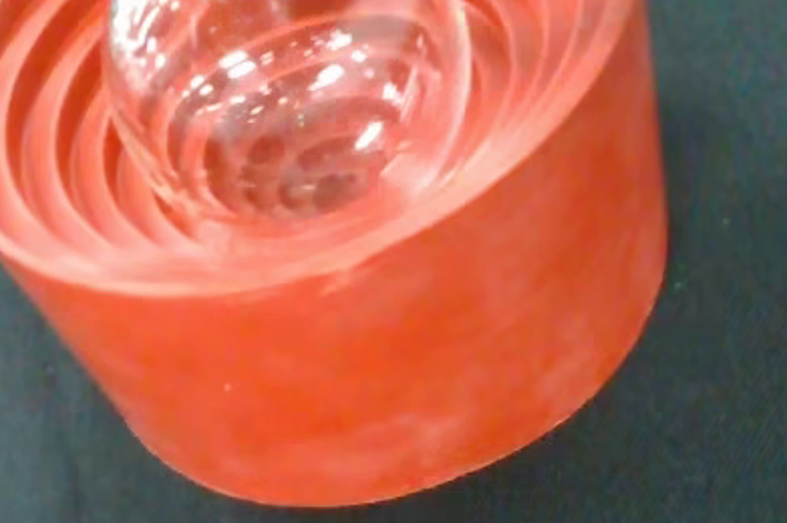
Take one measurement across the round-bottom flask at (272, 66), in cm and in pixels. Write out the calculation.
Physical size ≈ 4.8 cm
Opposite edges: (105, 66), (469, 66)
Size in the image = 469 - 105 = 364 px
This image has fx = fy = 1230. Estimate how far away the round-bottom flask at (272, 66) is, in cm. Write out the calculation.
Depth = focal length · physical size / size in the image = 1230 · 4.8 / 364 = 16.2 cm
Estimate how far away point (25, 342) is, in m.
0.210
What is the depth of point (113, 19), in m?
0.162
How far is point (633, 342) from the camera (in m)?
0.175
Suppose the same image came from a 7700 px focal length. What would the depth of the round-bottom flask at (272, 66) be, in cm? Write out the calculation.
Depth = focal length · physical size / size in the image = 7700 · 4.8 / 364 = 101.5 cm
